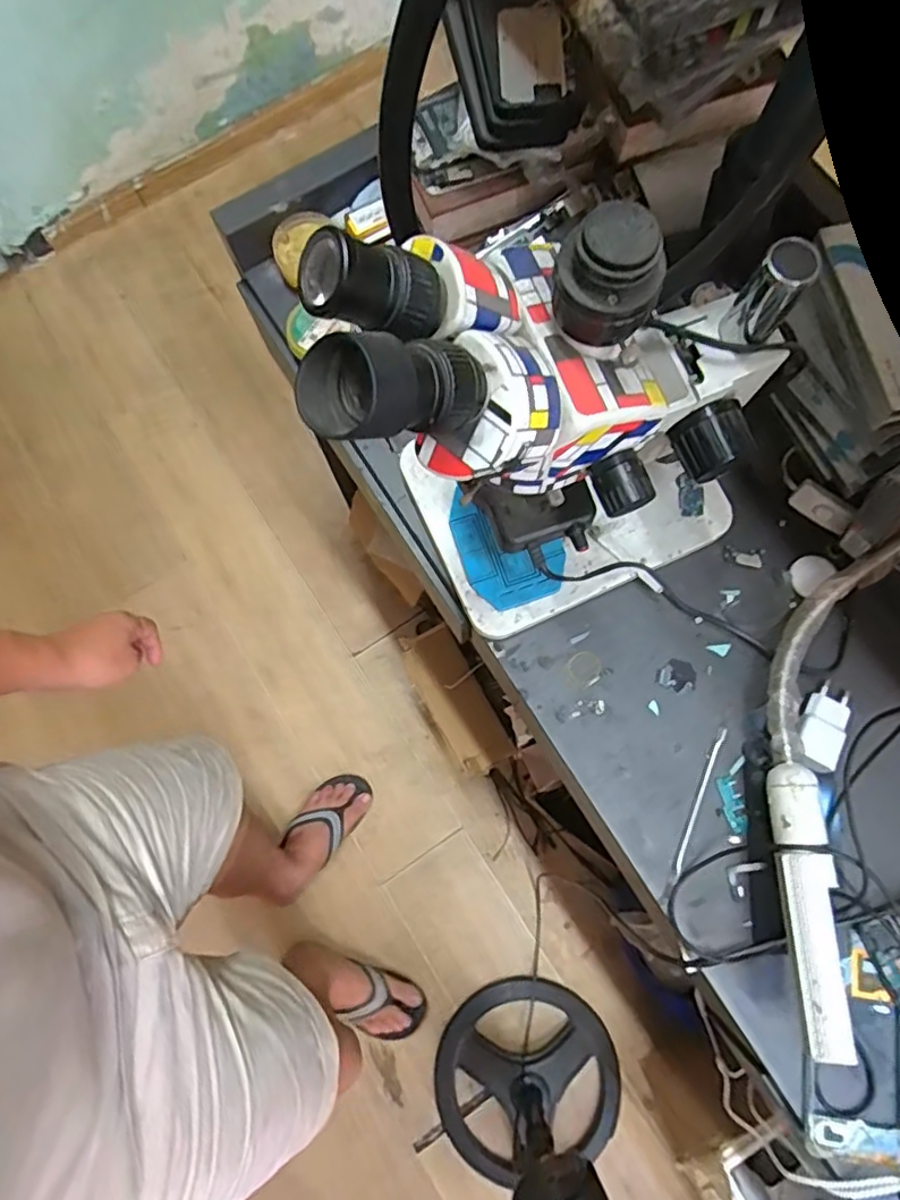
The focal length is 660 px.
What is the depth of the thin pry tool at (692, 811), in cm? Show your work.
Opposite edges: (723, 727), (662, 910)
Physical size across the line of sight ≈ 16.3 cm
Size in the image = √((723 − 662)² + (910 − 727)²) = 193 px
Distance = focal length × physical size / size in the image = 660 × 16.3 / 193 = 55.7 cm
